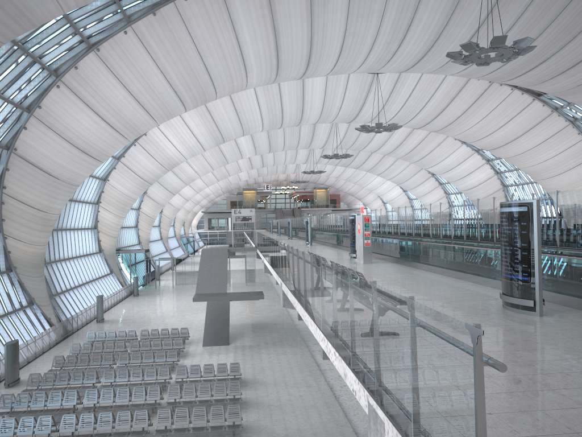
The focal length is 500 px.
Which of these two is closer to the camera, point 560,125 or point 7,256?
point 7,256

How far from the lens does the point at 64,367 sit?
879 inches

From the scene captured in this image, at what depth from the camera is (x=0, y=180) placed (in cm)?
2626

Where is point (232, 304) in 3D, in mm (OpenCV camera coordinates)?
(-4789, 7011, 41037)

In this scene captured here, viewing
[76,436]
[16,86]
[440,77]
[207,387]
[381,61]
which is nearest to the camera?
[76,436]

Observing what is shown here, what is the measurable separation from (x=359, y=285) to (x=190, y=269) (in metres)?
49.3

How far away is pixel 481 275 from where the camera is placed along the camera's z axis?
1235cm

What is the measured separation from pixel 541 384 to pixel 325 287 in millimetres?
2921

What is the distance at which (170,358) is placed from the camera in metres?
23.4

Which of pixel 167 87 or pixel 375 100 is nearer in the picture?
pixel 167 87

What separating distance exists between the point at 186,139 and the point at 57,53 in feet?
76.1

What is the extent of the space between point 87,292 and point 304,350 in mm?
21057

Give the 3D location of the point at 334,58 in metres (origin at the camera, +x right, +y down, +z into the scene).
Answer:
(2.68, -9.88, 31.11)

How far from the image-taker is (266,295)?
46077mm

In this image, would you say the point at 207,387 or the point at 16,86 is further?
the point at 16,86

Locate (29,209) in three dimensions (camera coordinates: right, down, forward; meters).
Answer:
(-14.72, -0.50, 28.41)

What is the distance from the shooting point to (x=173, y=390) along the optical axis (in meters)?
18.3

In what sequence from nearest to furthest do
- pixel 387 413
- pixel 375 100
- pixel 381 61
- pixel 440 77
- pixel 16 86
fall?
pixel 387 413
pixel 16 86
pixel 381 61
pixel 440 77
pixel 375 100

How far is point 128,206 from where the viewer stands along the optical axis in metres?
48.6

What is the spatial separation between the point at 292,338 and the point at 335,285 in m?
23.1

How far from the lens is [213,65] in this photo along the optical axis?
2824 cm

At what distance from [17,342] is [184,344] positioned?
7766 mm

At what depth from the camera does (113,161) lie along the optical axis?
42852mm
